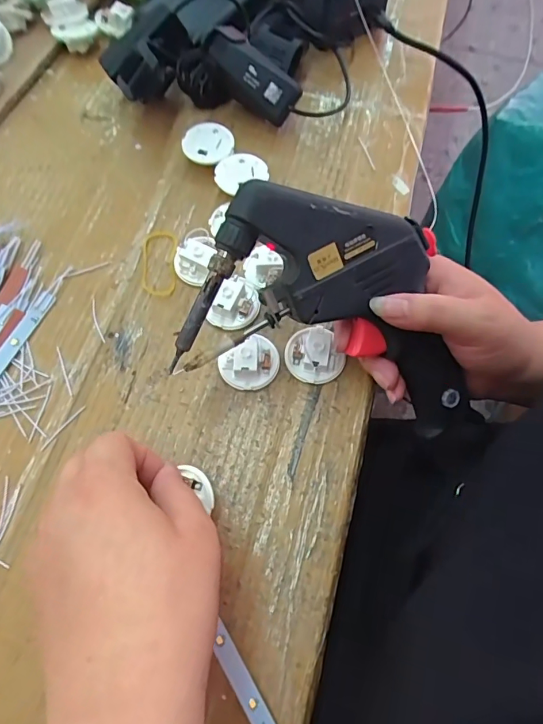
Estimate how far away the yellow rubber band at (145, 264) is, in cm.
32.3
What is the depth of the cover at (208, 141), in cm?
34.5
